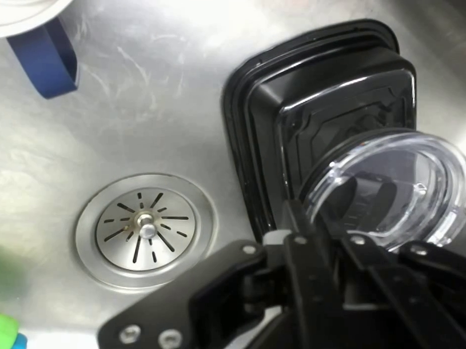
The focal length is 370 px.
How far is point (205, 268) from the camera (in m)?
0.110
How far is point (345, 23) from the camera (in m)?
0.259
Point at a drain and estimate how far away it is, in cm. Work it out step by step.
Pixel: (146, 220)
Edge pixels: (76, 246), (212, 216)
Size in pixels = sqrt((212 - 76)**2 + (246 - 216)**2) = 139 px
True size ~ 10.8 cm
Distance = focal length * true size / size in pixels = 370 * 10.8 / 139 = 28.7 cm
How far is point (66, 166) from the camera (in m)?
0.250
